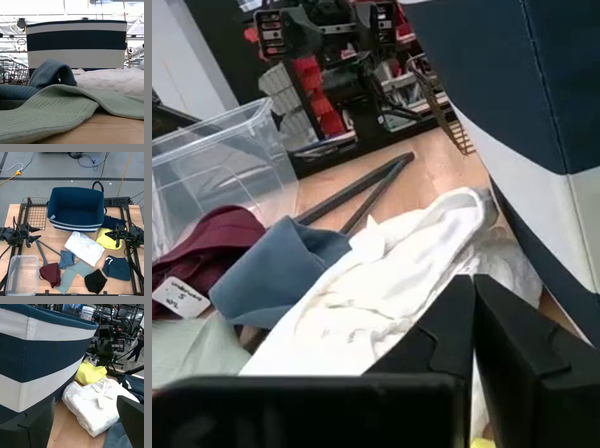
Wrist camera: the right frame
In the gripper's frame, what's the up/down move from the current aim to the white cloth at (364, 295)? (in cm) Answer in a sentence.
In the end effector's frame, the white cloth at (364, 295)'s up/down displacement from the approach line is 10.5 cm down.
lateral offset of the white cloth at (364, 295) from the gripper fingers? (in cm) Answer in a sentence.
The left-right offset of the white cloth at (364, 295) with respect to the end effector is 5.9 cm to the left.
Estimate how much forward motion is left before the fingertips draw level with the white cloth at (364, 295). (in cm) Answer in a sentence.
The along-axis distance from the fingertips to the white cloth at (364, 295) works out to 17.2 cm.
